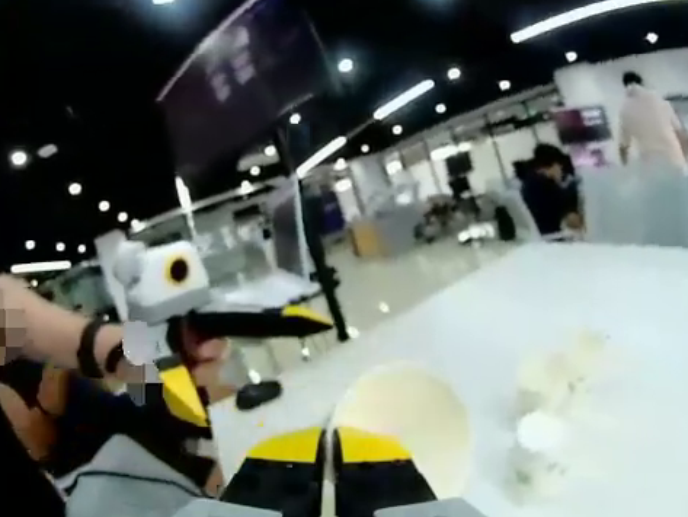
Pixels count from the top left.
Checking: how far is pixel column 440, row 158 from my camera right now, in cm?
526.7 centimetres.
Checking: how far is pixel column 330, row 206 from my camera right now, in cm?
575.0 centimetres.
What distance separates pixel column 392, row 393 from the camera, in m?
0.122 metres.
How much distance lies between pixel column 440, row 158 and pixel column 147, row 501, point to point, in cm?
582.8 centimetres.
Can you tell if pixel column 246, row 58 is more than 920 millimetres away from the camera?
No.
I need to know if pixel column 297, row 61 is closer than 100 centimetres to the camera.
Yes.
